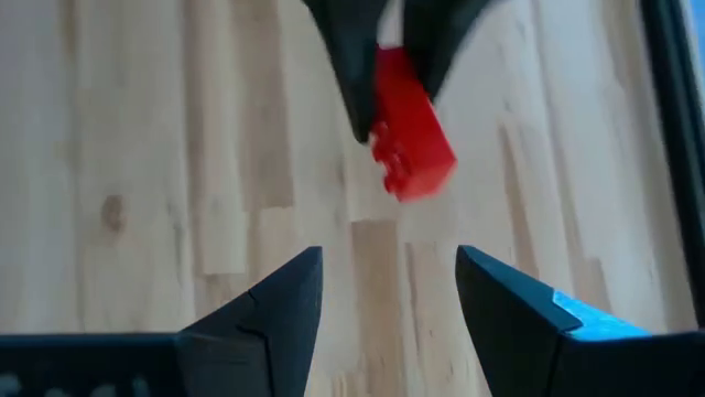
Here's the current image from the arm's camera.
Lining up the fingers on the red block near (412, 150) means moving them 1 centimeter right and 2 centimeters up.
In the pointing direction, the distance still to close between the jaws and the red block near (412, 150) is 5 centimeters.
